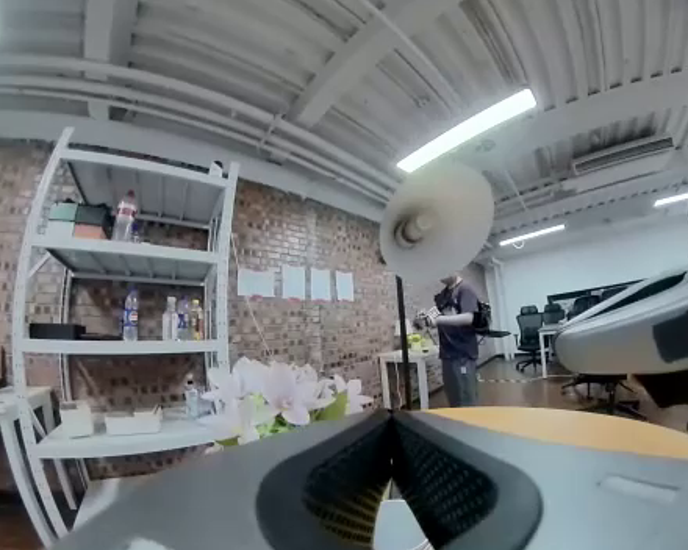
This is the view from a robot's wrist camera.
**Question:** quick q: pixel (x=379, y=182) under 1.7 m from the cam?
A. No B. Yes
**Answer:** A.

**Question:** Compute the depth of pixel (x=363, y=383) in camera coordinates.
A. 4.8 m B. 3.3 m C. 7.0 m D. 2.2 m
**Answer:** D.

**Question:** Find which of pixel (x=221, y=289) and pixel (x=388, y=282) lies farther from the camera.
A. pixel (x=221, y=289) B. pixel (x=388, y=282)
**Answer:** B.

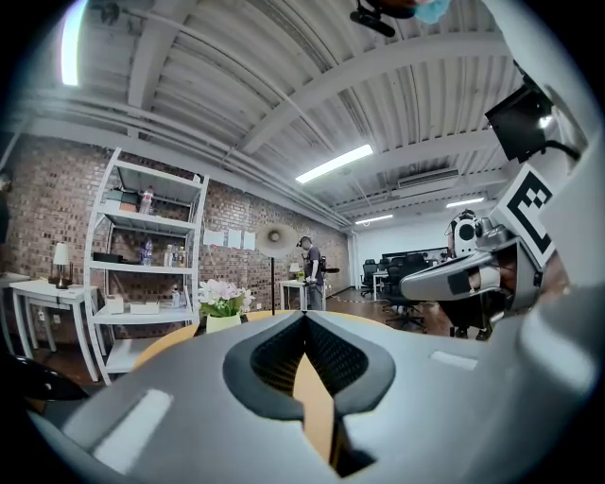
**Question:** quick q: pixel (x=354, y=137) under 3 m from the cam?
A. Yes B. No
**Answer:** A.

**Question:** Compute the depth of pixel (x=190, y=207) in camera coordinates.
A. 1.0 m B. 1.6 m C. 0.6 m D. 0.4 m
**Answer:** B.

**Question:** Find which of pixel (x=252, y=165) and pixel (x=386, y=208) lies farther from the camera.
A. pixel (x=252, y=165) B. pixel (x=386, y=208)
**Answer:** B.

